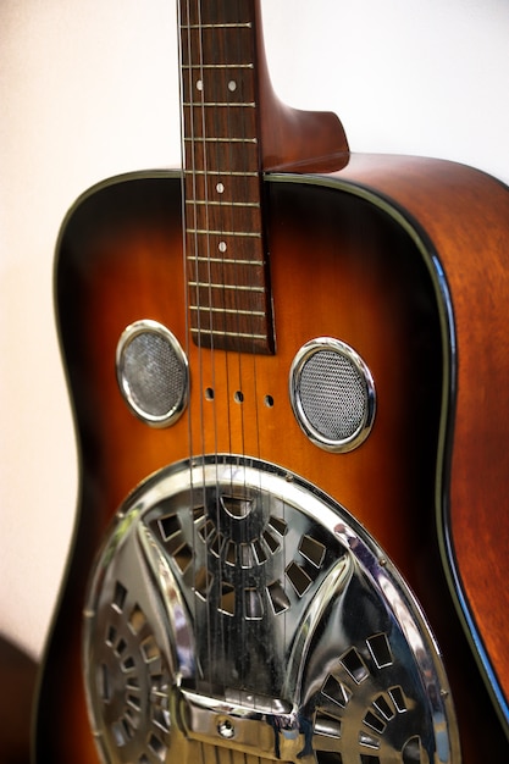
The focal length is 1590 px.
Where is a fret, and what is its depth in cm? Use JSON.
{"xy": [228, 333], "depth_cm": 86.4}
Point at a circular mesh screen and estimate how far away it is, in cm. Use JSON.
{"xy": [332, 394], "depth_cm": 83.2}
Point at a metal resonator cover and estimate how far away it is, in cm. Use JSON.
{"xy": [256, 631], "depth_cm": 87.7}
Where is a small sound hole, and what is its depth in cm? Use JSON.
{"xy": [153, 372], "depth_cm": 91.2}
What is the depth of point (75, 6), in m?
1.058
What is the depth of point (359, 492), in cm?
83.5
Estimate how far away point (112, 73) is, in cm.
105.3
